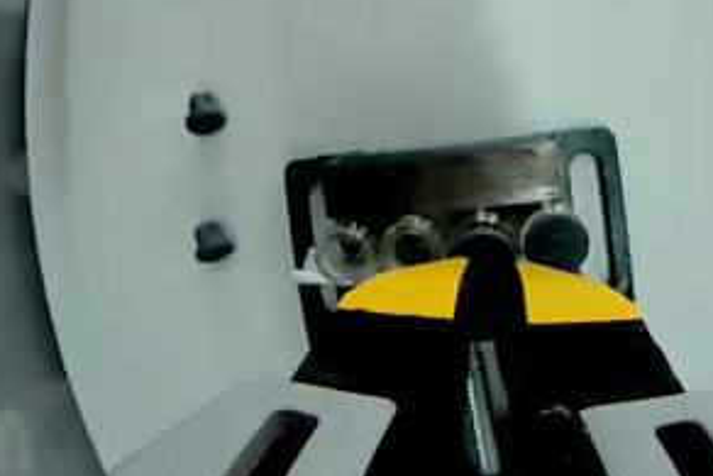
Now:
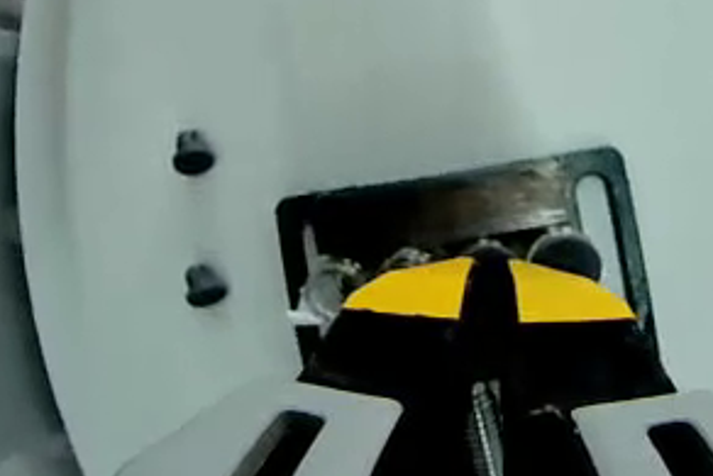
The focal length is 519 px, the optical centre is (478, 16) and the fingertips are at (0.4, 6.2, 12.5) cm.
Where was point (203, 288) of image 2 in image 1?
[211, 245]
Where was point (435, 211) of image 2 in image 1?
[437, 181]
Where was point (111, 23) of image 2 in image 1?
out of view
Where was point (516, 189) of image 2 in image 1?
[514, 166]
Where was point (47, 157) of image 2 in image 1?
[57, 115]
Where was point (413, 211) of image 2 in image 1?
[416, 180]
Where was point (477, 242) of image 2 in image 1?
[475, 214]
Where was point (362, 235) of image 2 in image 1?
[367, 200]
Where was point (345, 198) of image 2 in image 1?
[350, 165]
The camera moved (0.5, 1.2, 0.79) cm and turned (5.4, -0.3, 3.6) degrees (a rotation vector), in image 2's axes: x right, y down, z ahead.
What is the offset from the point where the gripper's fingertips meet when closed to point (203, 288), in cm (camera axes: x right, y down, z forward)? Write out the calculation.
Same point in image 1: (211, 245)
Lens distortion: too large to triangulate
Depth ≈ 16.7 cm
Right of the camera ≈ -11.1 cm
Down from the camera ≈ 11.0 cm
Offset = (right, down, depth) − fingertips = (-11.1, 11.0, 16.7) − (0.4, 6.2, 12.5) = (-11.5, 4.8, 4.2) cm
Between the fingers? no
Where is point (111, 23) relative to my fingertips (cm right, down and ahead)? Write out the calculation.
Same point in image 1: out of view, so can't triangulate
Depth ≈ 21.9 cm
Right of the camera ≈ -19.0 cm
Down from the camera ≈ 0.3 cm
Offset = (right, down, depth) − fingertips = (-19.0, 0.3, 21.9) − (0.4, 6.2, 12.5) = (-19.4, -5.9, 9.4) cm
Between the fingers? no
